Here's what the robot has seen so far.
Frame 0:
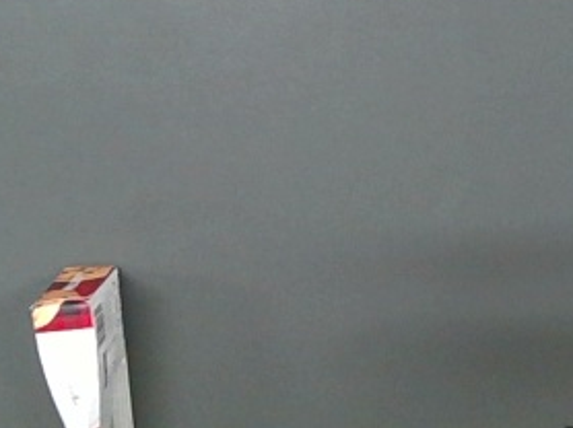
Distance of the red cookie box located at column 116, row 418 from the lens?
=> 24.2 inches
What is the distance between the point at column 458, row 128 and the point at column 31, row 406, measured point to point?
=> 15.7 inches
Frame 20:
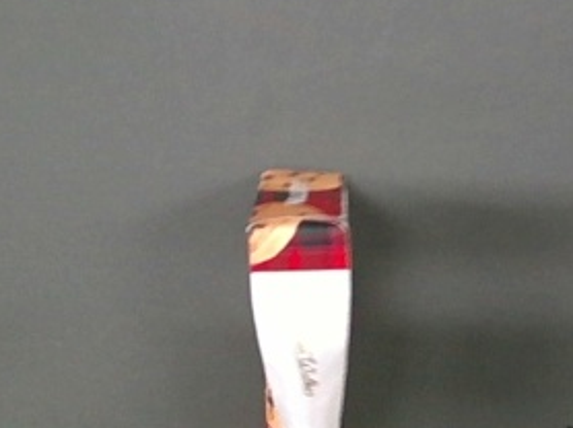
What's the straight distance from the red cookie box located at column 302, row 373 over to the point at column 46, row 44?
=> 7.8 inches
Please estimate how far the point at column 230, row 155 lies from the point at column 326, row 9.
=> 3.4 inches
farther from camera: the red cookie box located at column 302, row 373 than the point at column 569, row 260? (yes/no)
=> no
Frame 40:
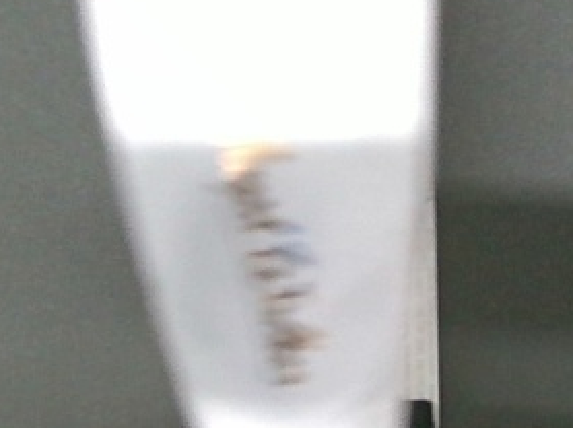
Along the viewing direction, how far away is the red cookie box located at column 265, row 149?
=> 3.9 inches
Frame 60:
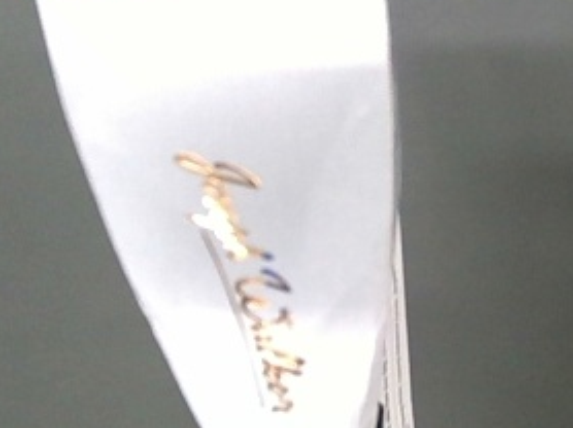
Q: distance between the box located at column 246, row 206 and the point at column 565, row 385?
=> 15.7 inches
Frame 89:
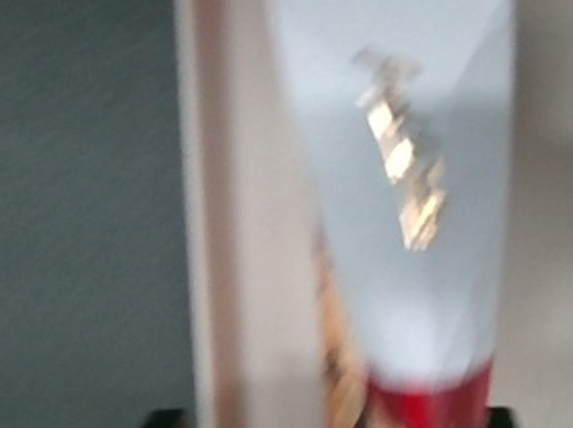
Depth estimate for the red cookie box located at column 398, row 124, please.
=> 4.7 inches
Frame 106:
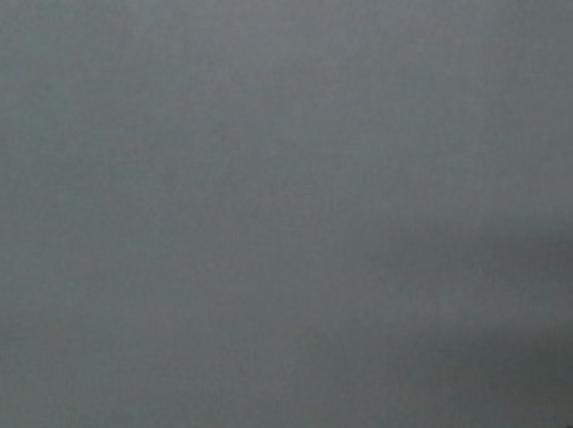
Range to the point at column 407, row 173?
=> 18.9 inches
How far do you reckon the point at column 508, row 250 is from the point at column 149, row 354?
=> 9.5 inches
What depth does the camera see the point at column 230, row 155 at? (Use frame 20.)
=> 15.6 inches
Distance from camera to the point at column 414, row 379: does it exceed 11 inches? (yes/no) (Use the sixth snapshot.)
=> yes
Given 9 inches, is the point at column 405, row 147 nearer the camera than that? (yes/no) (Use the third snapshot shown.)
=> yes
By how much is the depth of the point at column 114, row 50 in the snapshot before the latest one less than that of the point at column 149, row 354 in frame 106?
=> 12.7 inches
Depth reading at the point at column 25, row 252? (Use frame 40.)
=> 7.5 inches
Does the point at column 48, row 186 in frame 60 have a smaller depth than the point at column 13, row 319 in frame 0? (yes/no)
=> yes
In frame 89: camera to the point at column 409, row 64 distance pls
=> 4.7 inches
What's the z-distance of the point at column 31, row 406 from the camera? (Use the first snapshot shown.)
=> 26.2 inches
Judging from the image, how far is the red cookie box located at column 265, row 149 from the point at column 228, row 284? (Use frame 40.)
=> 0.7 inches
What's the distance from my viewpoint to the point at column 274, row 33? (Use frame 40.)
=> 3.7 inches
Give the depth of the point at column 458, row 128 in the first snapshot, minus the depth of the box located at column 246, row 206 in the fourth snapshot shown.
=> 19.4 inches
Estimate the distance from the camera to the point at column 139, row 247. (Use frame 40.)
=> 7.4 inches
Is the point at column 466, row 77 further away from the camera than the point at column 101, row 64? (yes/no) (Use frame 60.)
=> yes
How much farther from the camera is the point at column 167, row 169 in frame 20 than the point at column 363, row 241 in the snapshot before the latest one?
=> 10.9 inches
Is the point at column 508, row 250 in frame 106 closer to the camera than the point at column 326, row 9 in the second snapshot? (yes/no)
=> no
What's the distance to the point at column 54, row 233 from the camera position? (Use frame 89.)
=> 8.8 inches
